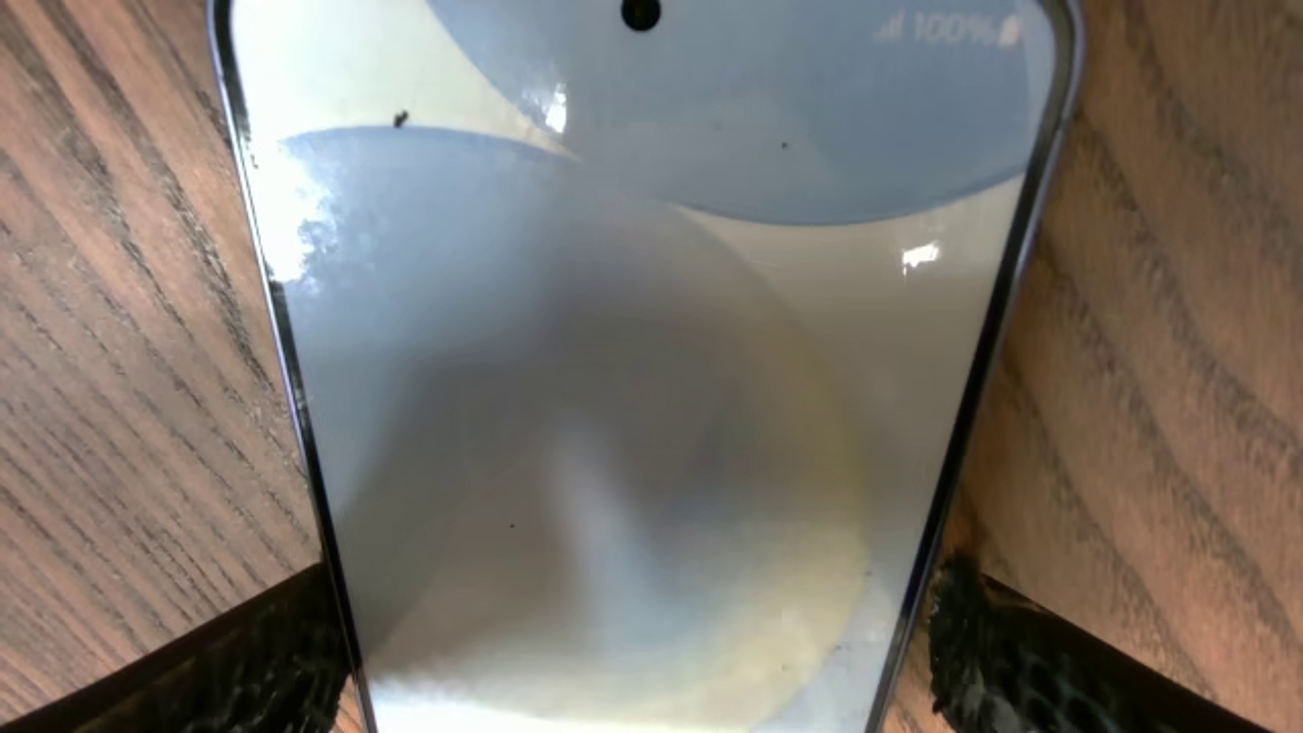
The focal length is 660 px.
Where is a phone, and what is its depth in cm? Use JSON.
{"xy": [640, 220], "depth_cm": 7.1}
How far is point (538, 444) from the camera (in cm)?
8.3
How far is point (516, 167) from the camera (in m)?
0.069
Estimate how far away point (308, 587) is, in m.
0.085
